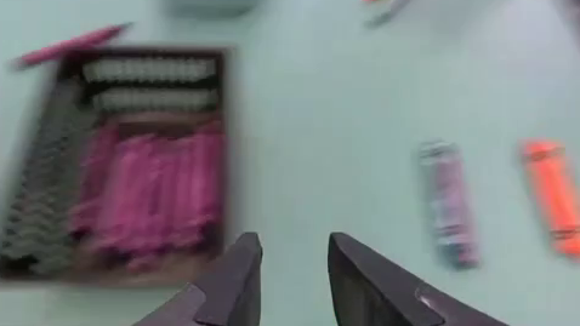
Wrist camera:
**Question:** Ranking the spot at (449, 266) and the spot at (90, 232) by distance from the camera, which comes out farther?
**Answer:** spot at (449, 266)

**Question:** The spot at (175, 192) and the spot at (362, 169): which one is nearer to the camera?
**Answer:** spot at (175, 192)

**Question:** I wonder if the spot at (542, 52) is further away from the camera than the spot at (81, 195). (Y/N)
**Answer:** Y

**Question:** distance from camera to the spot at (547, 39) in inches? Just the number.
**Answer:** 16.5

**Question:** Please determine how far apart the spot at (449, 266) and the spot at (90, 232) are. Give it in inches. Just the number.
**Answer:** 8.9

